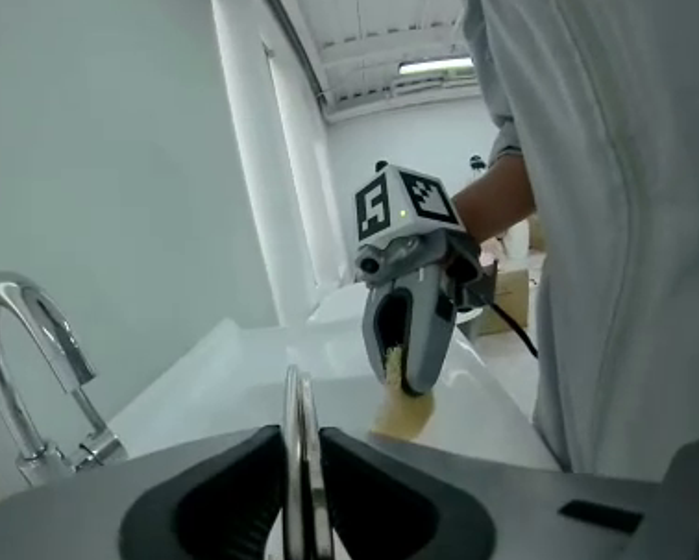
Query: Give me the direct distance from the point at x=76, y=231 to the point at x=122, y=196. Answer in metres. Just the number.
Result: 0.162
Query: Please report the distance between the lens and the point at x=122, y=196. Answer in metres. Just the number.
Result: 0.488
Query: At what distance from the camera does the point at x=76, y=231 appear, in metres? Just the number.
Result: 0.361
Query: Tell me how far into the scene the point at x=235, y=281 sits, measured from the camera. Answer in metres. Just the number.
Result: 1.025
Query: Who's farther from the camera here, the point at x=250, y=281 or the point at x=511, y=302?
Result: point at x=511, y=302
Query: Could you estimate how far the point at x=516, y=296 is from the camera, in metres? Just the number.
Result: 2.213
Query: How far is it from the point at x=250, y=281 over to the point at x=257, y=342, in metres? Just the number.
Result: 0.664
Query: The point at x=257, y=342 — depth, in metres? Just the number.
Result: 0.572
